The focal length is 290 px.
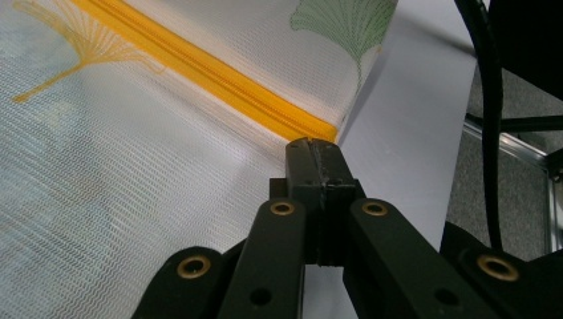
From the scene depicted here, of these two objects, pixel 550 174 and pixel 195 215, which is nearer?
pixel 195 215

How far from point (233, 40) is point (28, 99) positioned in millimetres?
83

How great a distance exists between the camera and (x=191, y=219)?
9.6 centimetres

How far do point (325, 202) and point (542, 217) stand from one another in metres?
1.229

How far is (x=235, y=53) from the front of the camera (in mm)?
133

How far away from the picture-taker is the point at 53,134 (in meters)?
0.098

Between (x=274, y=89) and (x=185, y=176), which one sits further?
(x=274, y=89)

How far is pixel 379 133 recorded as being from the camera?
0.128 meters

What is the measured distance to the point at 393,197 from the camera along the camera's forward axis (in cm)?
11.6

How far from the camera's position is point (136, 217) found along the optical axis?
3.65 inches

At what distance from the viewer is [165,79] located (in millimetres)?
119

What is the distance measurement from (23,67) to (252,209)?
3.96 inches

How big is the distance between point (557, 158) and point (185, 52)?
133.7cm

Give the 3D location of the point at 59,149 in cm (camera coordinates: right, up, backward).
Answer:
(-7.5, 0.3, -9.6)

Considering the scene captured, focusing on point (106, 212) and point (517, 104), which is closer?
point (106, 212)

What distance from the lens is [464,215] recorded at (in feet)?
2.906

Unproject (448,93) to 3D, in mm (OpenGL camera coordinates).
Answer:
(86, 34, -147)
